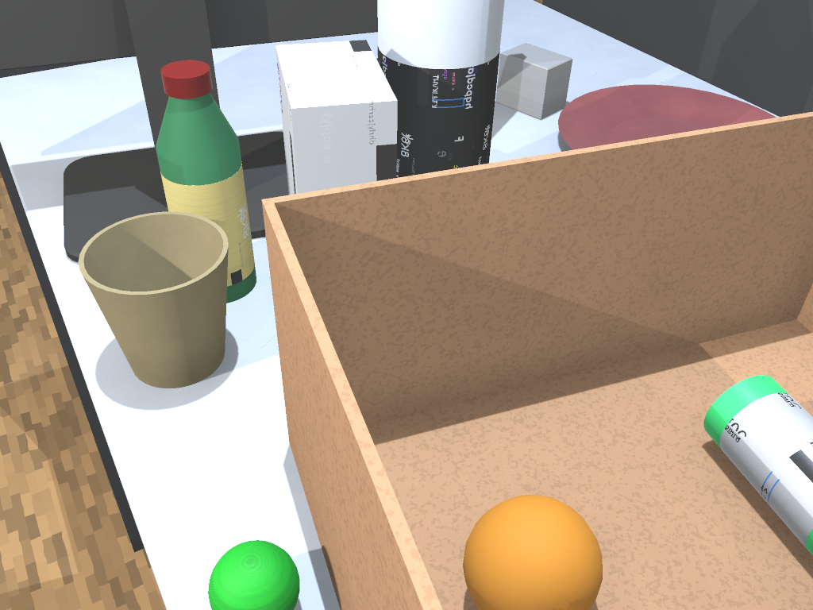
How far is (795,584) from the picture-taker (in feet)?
1.292

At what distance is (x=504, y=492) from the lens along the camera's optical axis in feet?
1.427

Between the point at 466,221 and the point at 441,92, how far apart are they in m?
0.167

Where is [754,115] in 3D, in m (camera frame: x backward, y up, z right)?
(-0.799, 0.197, 0.362)

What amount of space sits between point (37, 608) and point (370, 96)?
4.186ft

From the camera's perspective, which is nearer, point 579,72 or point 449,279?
point 449,279

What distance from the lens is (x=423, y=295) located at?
1.383 ft

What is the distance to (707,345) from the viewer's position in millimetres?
536

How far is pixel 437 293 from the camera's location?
16.70 inches

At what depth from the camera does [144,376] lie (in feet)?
1.616

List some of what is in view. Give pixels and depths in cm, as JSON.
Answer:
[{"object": "bottle", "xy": [205, 166], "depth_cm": 49.6}, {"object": "cup", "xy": [169, 318], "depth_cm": 45.1}]

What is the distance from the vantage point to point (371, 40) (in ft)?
3.238

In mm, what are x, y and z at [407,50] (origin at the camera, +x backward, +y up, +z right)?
(-519, 172, 1)

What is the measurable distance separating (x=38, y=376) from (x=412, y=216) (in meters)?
1.658

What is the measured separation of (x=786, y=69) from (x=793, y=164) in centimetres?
51.9

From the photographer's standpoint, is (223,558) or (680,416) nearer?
(223,558)

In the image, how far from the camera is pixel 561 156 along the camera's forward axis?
39.6cm

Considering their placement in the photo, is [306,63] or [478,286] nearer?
[478,286]
